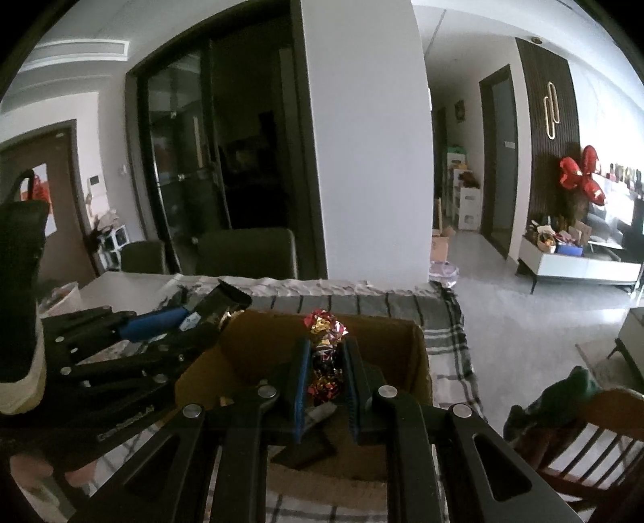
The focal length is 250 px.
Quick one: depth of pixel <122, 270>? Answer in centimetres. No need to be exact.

85

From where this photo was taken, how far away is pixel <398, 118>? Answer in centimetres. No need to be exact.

100

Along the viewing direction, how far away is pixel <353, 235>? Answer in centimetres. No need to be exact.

134

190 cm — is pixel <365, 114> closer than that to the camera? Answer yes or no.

yes

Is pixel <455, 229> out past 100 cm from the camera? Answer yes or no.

yes

